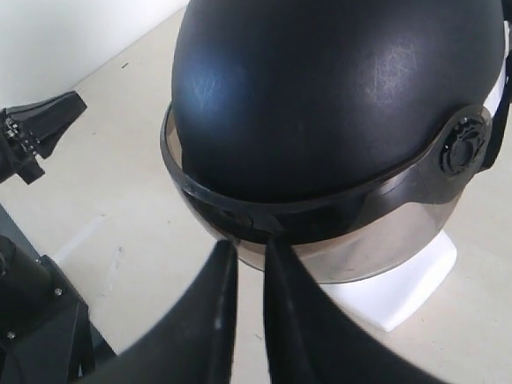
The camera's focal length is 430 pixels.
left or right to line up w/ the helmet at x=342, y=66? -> right
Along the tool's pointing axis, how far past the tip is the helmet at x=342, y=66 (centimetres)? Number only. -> 12
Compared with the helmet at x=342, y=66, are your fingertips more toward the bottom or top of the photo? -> bottom
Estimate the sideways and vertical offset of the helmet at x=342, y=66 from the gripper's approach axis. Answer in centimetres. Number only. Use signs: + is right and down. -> 5, -4
